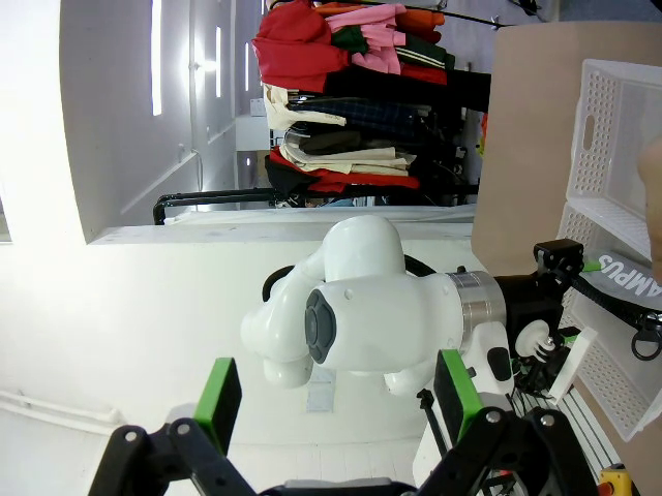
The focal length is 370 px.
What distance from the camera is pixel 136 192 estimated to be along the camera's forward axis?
2.504 meters

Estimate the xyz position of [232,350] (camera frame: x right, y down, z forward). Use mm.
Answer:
(-606, 580, 2158)

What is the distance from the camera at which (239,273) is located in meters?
1.908

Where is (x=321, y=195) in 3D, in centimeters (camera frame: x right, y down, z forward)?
(-6.5, -31.9, 203.7)

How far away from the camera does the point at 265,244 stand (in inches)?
72.63

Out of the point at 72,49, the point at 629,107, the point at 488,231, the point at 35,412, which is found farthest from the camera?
the point at 35,412

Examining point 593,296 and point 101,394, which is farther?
point 101,394

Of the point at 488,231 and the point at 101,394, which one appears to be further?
the point at 101,394

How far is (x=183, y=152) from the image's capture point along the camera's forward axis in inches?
139.45

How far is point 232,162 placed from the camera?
221.25 inches

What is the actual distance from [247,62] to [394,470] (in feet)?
19.035

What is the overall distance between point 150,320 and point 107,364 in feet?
2.230

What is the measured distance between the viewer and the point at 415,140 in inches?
71.58

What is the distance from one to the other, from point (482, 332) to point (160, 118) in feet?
10.833

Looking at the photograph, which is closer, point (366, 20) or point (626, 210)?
point (626, 210)

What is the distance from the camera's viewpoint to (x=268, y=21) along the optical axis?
1.518 meters

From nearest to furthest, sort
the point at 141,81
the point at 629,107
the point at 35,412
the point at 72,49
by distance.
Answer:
the point at 629,107 < the point at 72,49 < the point at 141,81 < the point at 35,412

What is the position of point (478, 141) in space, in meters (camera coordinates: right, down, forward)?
(1.082, -0.845, 2.579)

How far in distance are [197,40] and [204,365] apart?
3507 millimetres

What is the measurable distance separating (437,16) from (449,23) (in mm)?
1511

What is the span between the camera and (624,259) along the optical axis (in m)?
0.415

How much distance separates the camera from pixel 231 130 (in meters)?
5.486

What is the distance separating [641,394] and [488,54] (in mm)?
2430
